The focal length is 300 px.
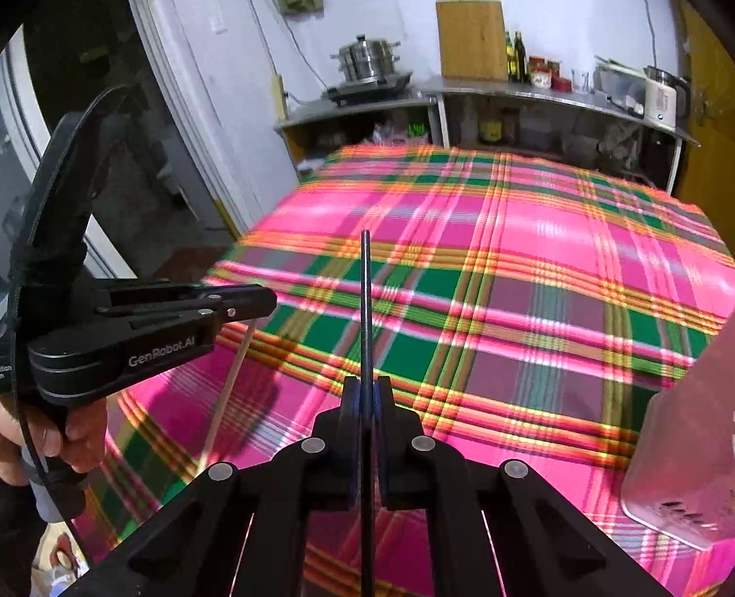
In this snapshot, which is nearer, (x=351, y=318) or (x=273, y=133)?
(x=351, y=318)

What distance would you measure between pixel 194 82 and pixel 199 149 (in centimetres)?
30.9

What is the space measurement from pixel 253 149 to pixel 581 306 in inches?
51.38

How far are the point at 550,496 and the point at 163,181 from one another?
2865 millimetres

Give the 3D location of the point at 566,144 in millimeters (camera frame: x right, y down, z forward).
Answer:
(910, -719, 1013)

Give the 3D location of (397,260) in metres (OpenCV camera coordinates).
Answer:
(0.029, -0.037, 0.290)

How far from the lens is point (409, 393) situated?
0.20m

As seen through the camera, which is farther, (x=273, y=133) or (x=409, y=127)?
(x=273, y=133)

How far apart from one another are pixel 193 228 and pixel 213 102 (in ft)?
4.91

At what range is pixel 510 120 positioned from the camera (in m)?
1.08

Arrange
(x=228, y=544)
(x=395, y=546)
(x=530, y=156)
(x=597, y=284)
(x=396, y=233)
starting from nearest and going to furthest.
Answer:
(x=228, y=544) → (x=395, y=546) → (x=597, y=284) → (x=396, y=233) → (x=530, y=156)

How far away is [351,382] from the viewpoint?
0.11 m

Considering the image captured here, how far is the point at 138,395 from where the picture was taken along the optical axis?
24.5 centimetres

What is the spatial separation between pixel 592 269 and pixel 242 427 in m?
0.34

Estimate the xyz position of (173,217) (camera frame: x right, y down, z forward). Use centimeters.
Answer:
(-193.6, -83.4, 247.4)

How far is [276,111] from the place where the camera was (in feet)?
3.66

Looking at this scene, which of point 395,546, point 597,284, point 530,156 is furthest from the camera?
point 530,156

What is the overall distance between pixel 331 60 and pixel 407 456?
173.3 cm

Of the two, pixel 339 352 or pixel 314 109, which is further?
pixel 314 109

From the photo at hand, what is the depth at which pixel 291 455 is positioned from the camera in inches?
2.85

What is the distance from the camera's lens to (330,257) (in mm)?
320

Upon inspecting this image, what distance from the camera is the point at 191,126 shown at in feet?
2.94

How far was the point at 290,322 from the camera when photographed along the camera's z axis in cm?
26.9
